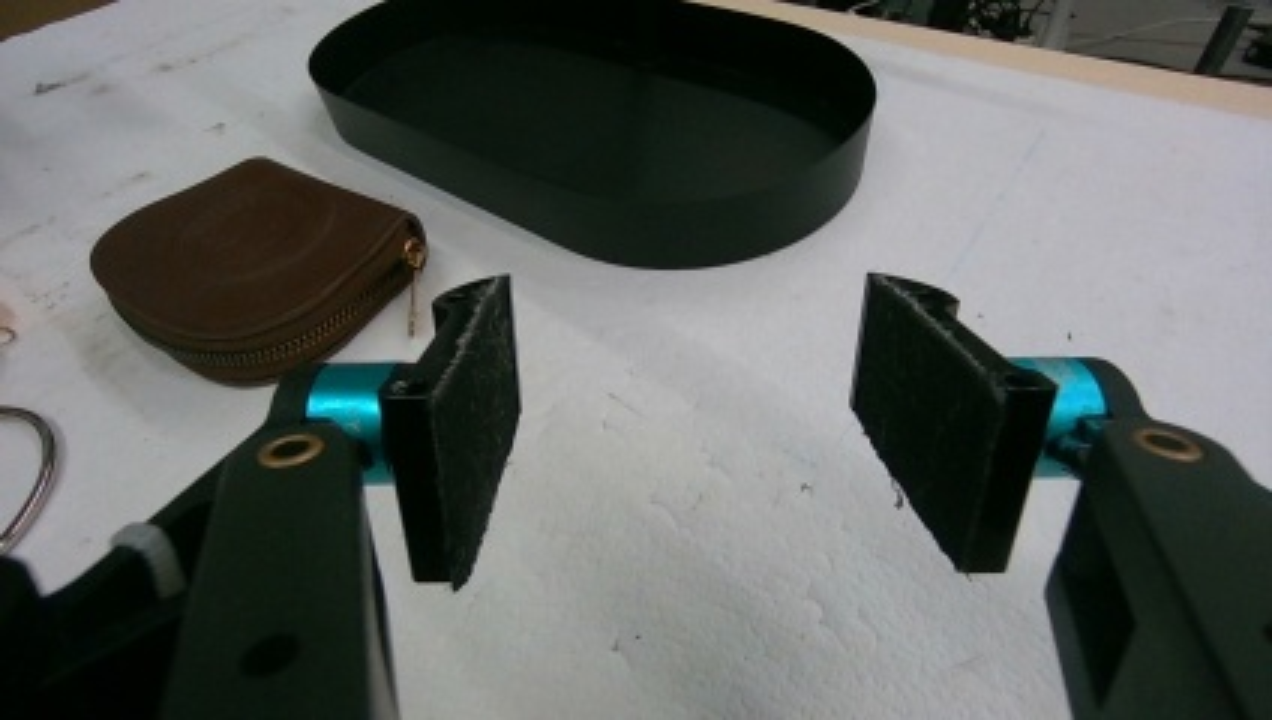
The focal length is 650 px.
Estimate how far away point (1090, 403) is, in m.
0.079
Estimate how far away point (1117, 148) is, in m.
0.260
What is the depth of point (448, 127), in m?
0.328
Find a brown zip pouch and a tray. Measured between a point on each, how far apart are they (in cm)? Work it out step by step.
Brown zip pouch: pixel (253, 265), depth ≈ 22.2 cm
Tray: pixel (646, 127), depth ≈ 30.8 cm
Gap in the image plane ≈ 15.6 cm
Depth gap = 30.8 - 22.2 = 8.6 cm
Total distance = sqrt(gap in the image plane^2 + depth gap^2) = sqrt(15.6^2 + 8.6^2) = 17.8 cm
